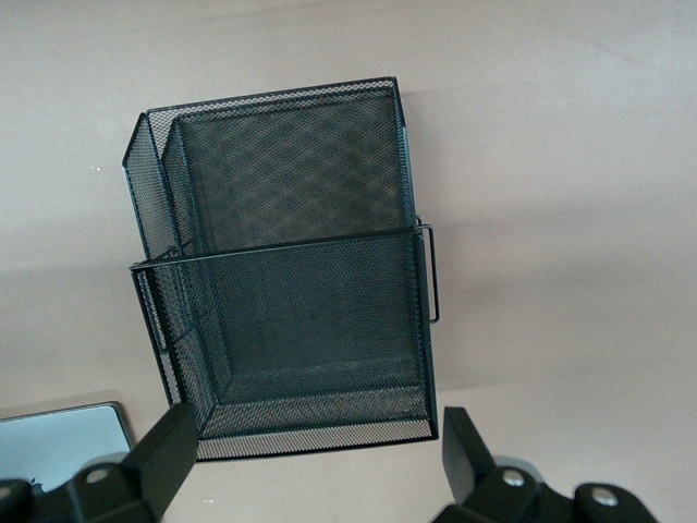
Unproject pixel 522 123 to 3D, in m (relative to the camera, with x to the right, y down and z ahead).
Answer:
(0.191, -0.156, 0.467)

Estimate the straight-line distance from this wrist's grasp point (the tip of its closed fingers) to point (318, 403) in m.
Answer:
0.312

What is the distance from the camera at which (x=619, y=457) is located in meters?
0.574

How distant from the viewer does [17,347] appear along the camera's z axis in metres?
0.543

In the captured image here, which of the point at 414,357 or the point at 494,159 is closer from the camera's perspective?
the point at 494,159

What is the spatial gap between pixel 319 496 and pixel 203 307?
1.076 feet

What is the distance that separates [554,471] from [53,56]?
808 mm

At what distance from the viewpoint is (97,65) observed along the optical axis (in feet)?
1.501

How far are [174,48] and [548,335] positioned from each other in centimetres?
55.2

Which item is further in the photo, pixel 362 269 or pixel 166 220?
pixel 362 269

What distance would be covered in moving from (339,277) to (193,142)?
228 millimetres

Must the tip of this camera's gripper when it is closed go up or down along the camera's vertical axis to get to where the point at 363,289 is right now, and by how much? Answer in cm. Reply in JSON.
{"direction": "up", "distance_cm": 2.8}

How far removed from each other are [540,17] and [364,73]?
0.194 meters

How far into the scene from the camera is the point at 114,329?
1.756 ft

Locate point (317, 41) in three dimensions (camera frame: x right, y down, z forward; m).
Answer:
(-0.036, -0.237, 0.449)

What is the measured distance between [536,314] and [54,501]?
1.701ft

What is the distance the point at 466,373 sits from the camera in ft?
1.789

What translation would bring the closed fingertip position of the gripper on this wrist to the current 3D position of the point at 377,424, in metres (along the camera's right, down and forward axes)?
(0.036, 0.098, 0.248)

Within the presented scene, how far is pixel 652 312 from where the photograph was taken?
0.520 metres

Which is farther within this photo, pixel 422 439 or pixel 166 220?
pixel 166 220

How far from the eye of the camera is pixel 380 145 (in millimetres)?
474

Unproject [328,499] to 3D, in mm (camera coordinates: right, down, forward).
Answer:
(-33, 338, 599)

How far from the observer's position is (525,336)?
1.741 ft

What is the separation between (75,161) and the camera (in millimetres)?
483

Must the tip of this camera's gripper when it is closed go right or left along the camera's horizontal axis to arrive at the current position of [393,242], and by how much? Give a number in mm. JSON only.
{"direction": "right", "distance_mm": 61}

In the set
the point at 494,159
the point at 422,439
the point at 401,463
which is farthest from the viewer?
the point at 401,463

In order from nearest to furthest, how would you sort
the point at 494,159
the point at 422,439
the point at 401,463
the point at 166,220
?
the point at 422,439 < the point at 166,220 < the point at 494,159 < the point at 401,463
